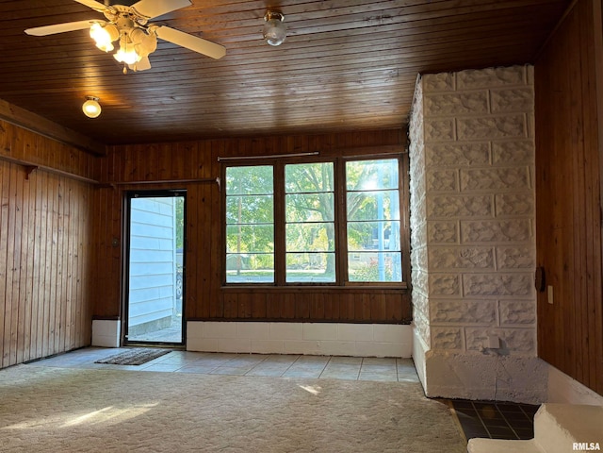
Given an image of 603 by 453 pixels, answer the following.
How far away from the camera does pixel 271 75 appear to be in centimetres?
365

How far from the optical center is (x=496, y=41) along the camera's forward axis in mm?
3070

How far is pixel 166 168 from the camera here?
555 cm

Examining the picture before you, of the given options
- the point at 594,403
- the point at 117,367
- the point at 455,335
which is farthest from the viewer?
the point at 117,367

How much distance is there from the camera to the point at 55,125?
482cm

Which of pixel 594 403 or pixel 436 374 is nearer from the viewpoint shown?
pixel 594 403

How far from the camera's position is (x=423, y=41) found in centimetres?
307

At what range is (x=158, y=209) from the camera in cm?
656

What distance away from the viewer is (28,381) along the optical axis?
3883 millimetres

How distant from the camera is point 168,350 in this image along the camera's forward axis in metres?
5.28

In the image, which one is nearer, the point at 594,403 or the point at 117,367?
the point at 594,403

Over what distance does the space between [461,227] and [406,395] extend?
4.86ft

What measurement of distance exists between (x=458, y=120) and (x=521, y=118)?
50 centimetres

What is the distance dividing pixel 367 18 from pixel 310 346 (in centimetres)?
367

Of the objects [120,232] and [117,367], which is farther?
[120,232]

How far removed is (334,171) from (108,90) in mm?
2641

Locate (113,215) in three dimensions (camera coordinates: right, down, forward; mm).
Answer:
(-2589, -149, 5648)

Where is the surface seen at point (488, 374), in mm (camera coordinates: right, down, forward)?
(1516, 1195, 3324)

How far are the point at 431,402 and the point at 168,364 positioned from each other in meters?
2.84

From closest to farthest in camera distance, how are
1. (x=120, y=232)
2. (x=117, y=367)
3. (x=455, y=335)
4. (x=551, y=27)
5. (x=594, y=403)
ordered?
(x=594, y=403)
(x=551, y=27)
(x=455, y=335)
(x=117, y=367)
(x=120, y=232)

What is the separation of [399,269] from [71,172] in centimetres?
430

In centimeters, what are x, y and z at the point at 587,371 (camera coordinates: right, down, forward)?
(174, 88, 249)

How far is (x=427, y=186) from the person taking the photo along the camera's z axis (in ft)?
11.5
